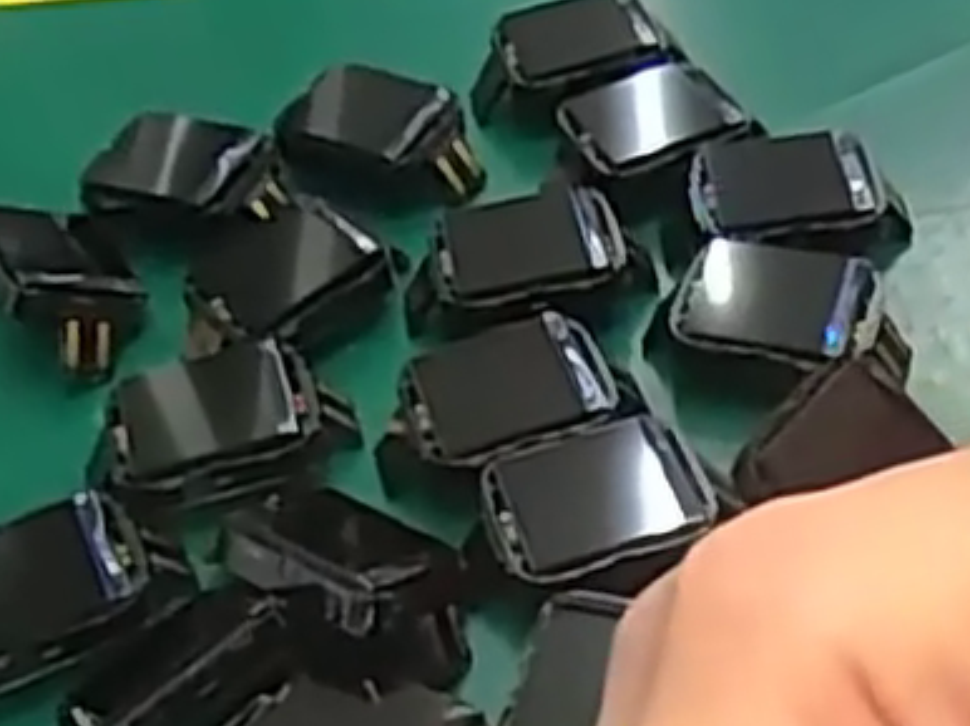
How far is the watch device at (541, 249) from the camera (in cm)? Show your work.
Opposite edges: (430, 285), (624, 230)
Physical size ≈ 4.4 cm
Size in pixels = √((624 - 430)² + (285 - 230)²) = 202 px
Focal length ≈ 1580 px
Depth = focal length · physical size / size in pixels = 1580 · 4.4 / 202 = 34.4 cm
